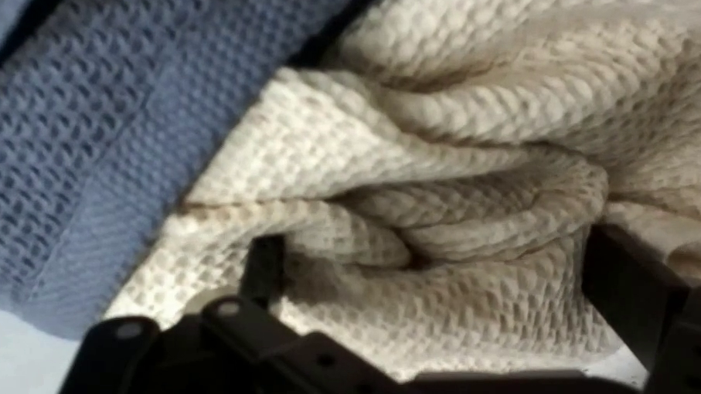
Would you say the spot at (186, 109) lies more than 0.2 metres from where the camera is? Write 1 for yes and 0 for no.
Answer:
0
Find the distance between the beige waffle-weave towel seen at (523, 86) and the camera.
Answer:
around 0.126 metres
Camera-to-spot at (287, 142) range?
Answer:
around 0.119 metres
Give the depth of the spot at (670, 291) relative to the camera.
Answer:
around 0.120 metres
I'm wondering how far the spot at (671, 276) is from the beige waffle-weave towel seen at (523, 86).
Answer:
around 0.052 metres
